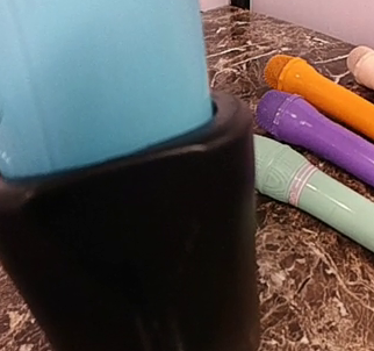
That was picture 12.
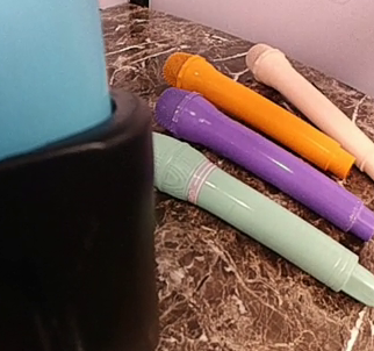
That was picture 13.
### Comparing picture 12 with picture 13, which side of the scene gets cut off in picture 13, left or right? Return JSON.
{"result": "left"}

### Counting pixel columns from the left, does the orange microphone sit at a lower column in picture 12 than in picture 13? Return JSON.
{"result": "no"}

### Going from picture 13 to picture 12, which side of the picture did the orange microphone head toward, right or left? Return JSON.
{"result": "right"}

